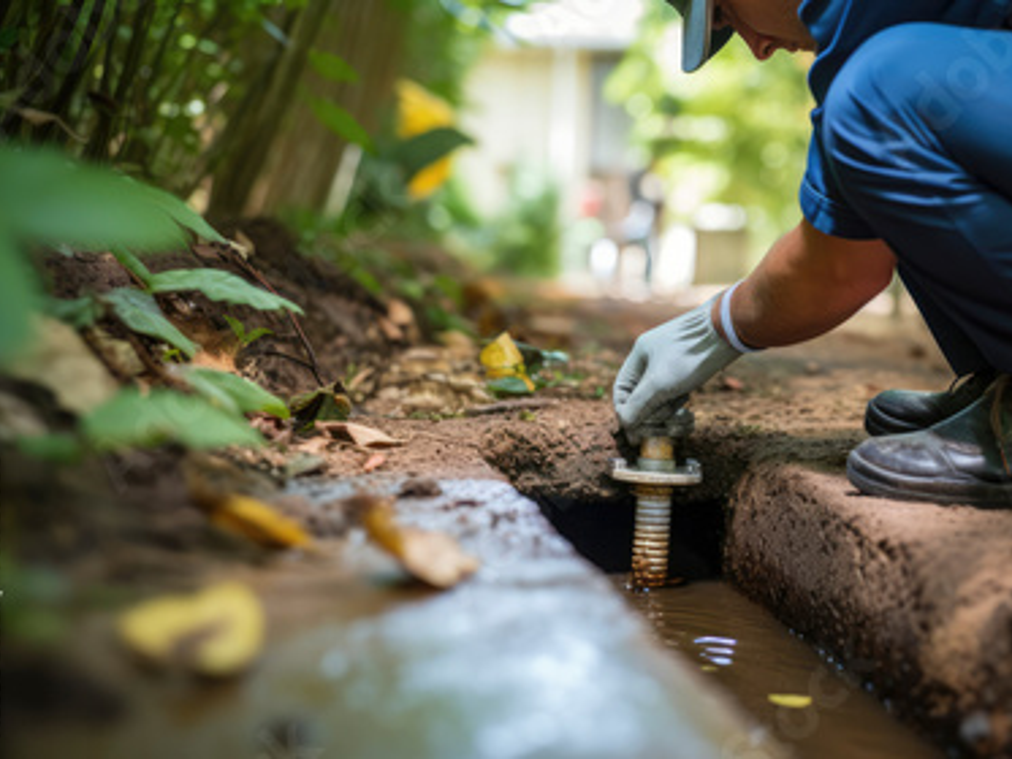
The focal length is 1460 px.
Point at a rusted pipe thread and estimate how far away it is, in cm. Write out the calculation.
Position in the image: (652, 535)
Endpoints: (649, 586), (655, 486)
Span in pixels = √((655 - 649)² + (586 - 486)²) = 100 px
True span ≈ 9.3 cm
Distance = focal length · true span / span in pixels = 1460 · 9.3 / 100 = 135.8 cm
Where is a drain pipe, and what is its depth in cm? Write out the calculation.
Position in the image: (655, 502)
Endpoints: (647, 586), (663, 426)
Span in pixels = √((663 - 647)² + (586 - 426)²) = 161 px
True span ≈ 14.8 cm
Distance = focal length · true span / span in pixels = 1460 · 14.8 / 161 = 134.2 cm
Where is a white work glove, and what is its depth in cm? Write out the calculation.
Position in the image: (668, 367)
Endpoints: (619, 418), (714, 302)
Span in pixels = √((714 - 619)² + (418 - 302)²) = 150 px
True span ≈ 13.8 cm
Distance = focal length · true span / span in pixels = 1460 · 13.8 / 150 = 134.3 cm
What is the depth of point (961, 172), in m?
1.101
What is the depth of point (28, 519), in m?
0.853
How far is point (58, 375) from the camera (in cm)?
94.9
